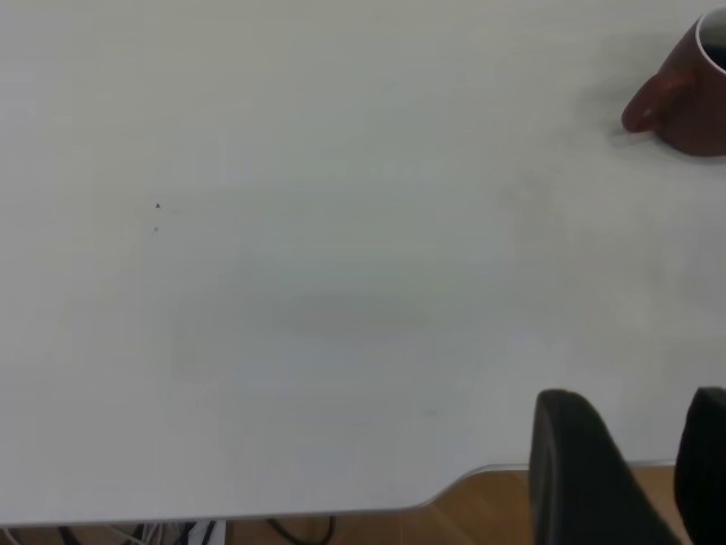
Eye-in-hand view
(1) Compute the depth of the cup @ [687, 90] in camera coordinates. In centimetres, please. Reply in plain English.
Solution: 52.4 centimeters from the camera.
(2) Which is nearer to us in this shot, point [652, 424] or point [450, 152]? Reply in plain English.
Solution: Point [652, 424], it seems.
(3) Please tell me whether point [312, 299] or point [69, 50] is farther from the camera. Reply in plain English.
Solution: The more distant is point [69, 50].
